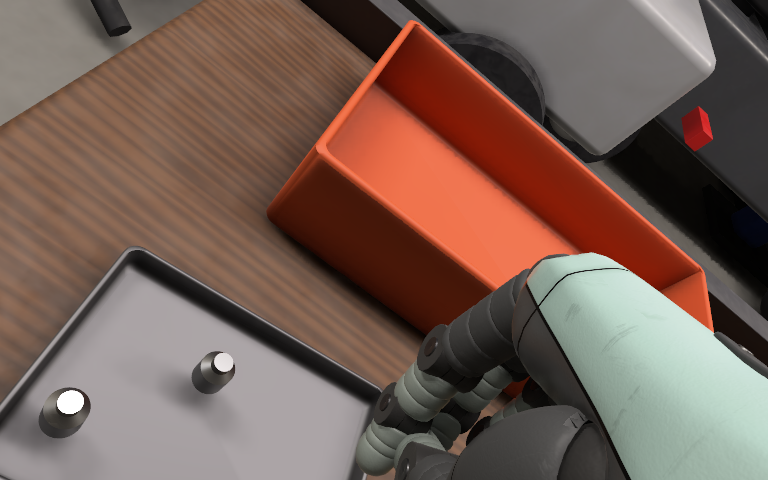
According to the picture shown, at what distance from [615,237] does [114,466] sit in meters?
0.609

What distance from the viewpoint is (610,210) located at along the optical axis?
69.2 cm

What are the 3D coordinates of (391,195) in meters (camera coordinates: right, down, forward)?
(0.008, -0.047, 0.590)

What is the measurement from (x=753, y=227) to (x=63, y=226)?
4.117 meters

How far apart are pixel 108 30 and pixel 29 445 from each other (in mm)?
1536

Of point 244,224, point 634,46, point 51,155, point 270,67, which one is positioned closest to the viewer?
point 51,155

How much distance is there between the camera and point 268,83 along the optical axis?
0.584 metres

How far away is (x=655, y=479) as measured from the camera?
0.075 meters

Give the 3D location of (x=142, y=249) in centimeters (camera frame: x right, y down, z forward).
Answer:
(-16.5, 0.6, 38.5)

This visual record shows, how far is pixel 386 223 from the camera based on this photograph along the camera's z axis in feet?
1.469

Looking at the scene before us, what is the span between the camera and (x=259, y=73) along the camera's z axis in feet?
1.917

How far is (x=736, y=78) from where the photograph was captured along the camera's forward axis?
248.1cm

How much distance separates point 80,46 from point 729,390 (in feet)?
6.036

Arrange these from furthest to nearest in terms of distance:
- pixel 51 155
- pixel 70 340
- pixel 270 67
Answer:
pixel 270 67 → pixel 51 155 → pixel 70 340

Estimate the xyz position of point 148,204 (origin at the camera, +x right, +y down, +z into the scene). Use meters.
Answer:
(-0.181, -0.027, 0.434)

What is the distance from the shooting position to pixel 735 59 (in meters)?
2.434

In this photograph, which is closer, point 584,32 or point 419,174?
point 419,174

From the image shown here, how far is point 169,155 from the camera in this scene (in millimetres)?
468

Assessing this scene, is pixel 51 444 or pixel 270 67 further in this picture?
pixel 270 67

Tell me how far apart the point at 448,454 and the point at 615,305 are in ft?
0.253

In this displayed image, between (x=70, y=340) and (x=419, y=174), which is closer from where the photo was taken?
(x=70, y=340)

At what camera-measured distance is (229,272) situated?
17.45 inches
